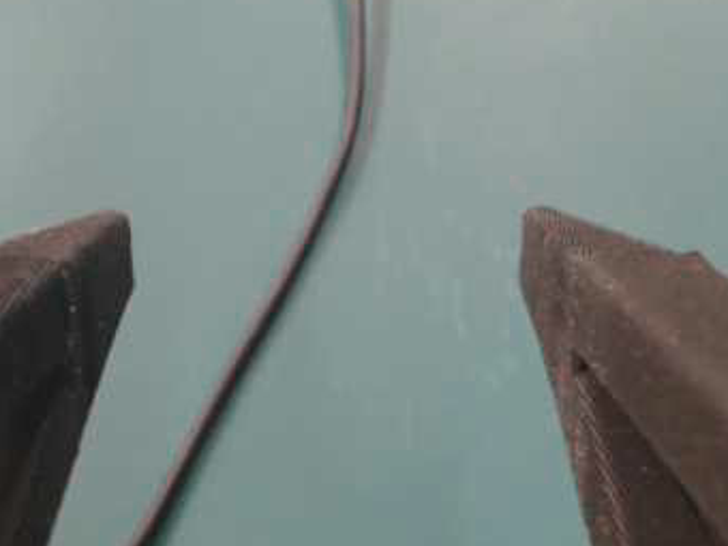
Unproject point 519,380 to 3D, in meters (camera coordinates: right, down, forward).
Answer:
(0.033, 0.023, 0.301)

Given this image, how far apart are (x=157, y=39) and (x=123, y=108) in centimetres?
2.4

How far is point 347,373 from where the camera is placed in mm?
302

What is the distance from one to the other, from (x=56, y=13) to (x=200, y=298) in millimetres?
99

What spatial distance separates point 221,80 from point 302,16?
0.099ft

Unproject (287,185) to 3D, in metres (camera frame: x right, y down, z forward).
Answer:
(-0.018, -0.021, 0.330)

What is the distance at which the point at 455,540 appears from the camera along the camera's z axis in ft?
0.921

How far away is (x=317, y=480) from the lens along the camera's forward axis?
0.944 feet

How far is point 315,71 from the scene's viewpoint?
0.350 metres

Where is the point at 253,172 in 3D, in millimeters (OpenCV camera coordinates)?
(-26, -24, 332)

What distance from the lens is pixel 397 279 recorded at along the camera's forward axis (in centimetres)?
31.5

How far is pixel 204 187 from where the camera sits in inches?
12.95

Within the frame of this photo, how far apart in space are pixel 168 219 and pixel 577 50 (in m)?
0.114

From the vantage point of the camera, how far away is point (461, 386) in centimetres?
30.0

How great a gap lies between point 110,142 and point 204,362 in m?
0.067

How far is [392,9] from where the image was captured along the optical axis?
36.2cm

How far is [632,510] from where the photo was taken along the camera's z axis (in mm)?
121

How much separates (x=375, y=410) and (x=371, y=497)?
0.020 meters
